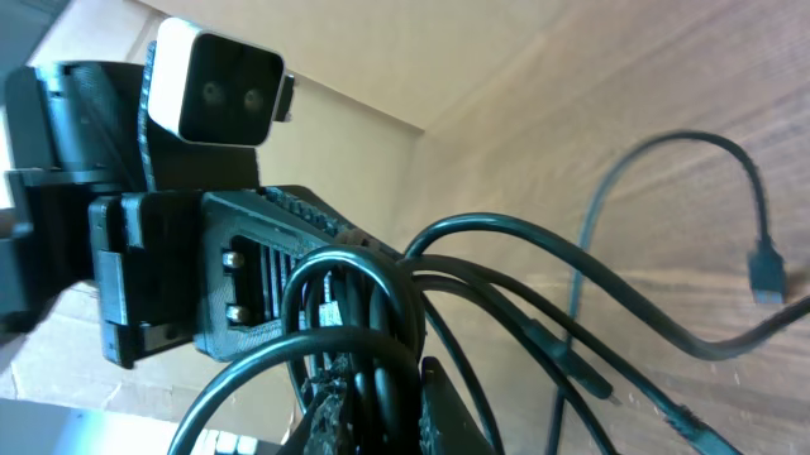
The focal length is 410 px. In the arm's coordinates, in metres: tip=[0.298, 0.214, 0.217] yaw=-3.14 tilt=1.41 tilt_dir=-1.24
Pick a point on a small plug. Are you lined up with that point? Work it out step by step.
Small plug: pixel (766, 263)
Where the gripper would land if lowered straight down: right of the picture
Gap right in the picture ~ 0.010 m (measured in the arm's xy plane; from this camera angle, the point appears left of the landing spot)
Gap up in the picture ~ 0.111 m
Picture right, in the arm's axes = (cos(yaw), sin(yaw)) = (cos(-3.14), sin(-3.14)) = (-1.000, -0.002)
Picture up, in the arm's axes = (-sin(yaw), cos(yaw)) = (0.002, -1.000)
Move = gap right * picture right + gap up * picture up = 0.010 * (-1.000, -0.002) + 0.111 * (0.002, -1.000) = (-0.010, -0.111) m
Target = tip + move = (0.298, 0.214) + (-0.010, -0.111) = (0.288, 0.103) m
Length of the move = sqrt((-0.010)**2 + (-0.111)**2) = 0.111 m
Lined up (within 0.02 m)? 0.111 >= 0.02, so no
